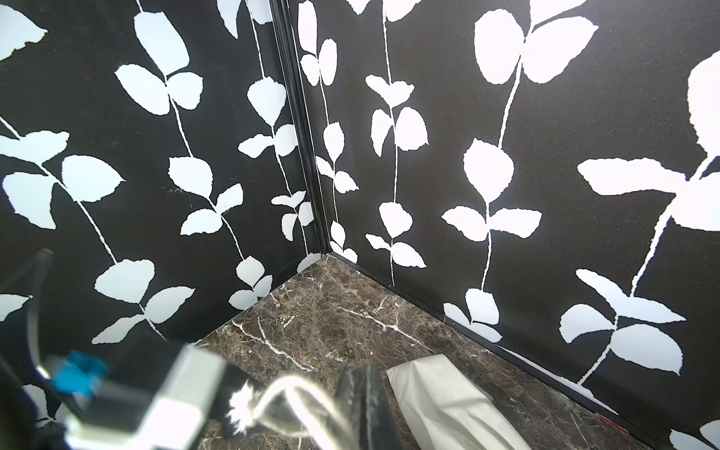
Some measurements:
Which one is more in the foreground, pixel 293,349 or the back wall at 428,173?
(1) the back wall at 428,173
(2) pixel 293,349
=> (1)
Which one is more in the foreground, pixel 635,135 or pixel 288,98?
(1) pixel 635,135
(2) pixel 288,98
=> (1)
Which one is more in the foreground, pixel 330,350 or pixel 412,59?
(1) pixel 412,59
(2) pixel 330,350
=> (1)
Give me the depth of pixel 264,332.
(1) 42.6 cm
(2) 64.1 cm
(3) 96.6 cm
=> (2)
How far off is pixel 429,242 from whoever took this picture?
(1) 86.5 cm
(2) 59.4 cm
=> (2)
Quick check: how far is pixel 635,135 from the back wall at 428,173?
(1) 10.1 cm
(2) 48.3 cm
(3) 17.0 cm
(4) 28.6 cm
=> (4)
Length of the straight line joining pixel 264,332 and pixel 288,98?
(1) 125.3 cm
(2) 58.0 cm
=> (2)
